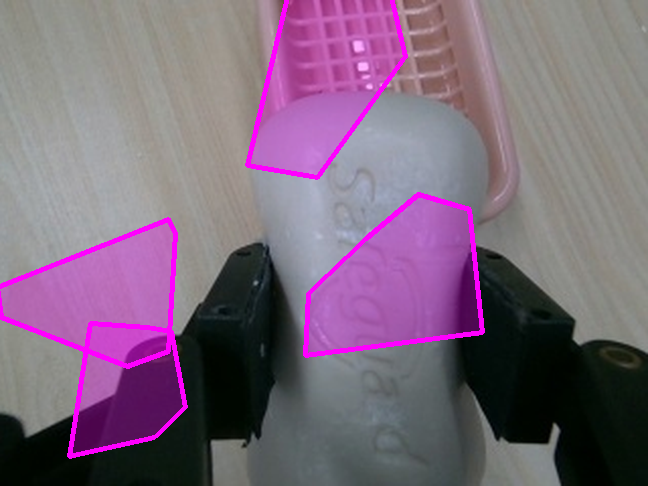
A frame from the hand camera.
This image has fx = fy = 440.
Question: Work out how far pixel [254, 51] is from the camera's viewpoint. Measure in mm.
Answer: around 191 millimeters

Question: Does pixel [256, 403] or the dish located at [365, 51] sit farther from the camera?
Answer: the dish located at [365, 51]

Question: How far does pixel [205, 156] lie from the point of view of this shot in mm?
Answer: around 182 millimeters

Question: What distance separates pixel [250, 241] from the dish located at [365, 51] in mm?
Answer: around 96 millimeters

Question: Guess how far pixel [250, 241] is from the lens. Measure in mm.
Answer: around 179 millimeters

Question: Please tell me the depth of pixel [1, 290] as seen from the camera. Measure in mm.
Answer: around 167 millimeters

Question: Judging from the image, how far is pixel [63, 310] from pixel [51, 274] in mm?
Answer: around 15 millimeters

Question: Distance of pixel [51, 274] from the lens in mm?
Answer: around 170 millimeters

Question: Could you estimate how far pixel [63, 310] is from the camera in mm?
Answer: around 169 millimeters

